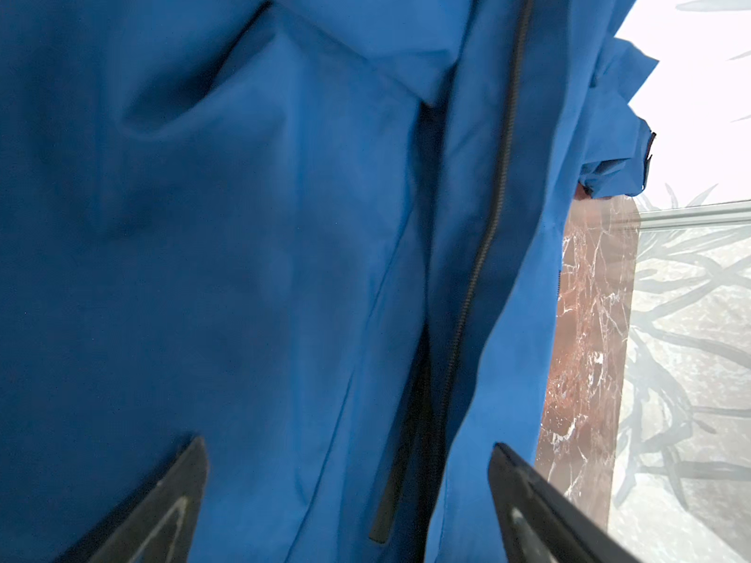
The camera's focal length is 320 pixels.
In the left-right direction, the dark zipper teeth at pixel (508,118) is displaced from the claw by 8.1 centimeters to the right.
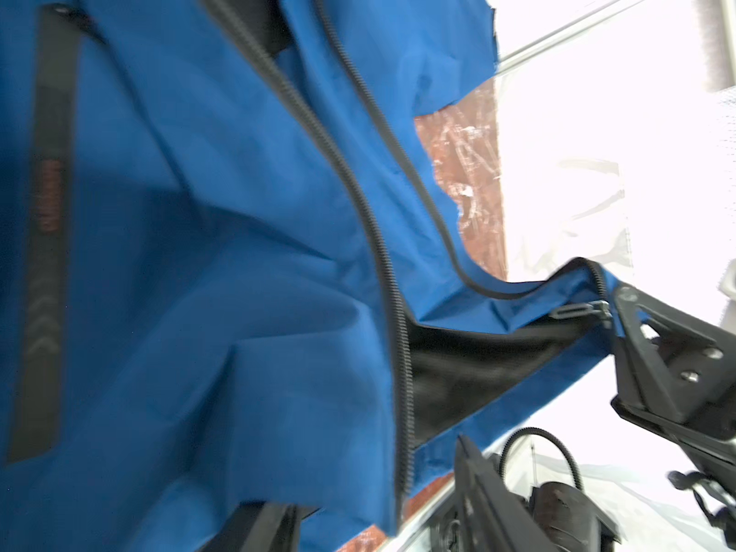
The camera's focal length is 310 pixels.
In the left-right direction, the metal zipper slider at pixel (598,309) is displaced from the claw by 15.4 centimeters to the right.
